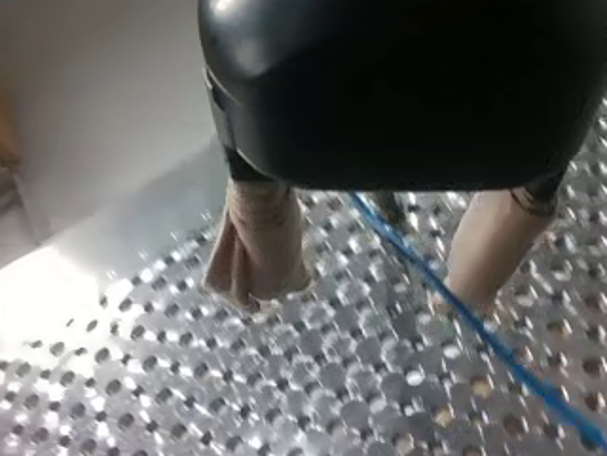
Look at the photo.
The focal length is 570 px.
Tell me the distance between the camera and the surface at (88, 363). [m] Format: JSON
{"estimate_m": 0.295}
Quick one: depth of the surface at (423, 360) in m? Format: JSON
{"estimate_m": 0.243}
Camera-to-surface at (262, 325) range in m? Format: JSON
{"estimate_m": 0.277}
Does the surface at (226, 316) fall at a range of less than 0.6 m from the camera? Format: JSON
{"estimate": true}
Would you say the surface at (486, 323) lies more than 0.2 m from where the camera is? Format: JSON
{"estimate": true}
